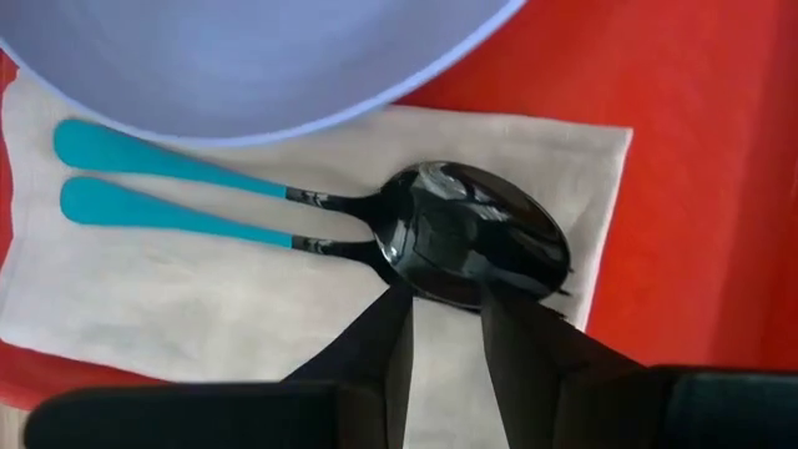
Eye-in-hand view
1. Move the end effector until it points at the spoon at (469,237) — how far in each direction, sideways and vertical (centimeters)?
Right by 0.8 centimeters and up by 1.1 centimeters
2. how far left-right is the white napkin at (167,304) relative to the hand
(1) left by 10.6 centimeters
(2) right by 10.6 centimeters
1
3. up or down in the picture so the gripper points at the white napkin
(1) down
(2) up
1
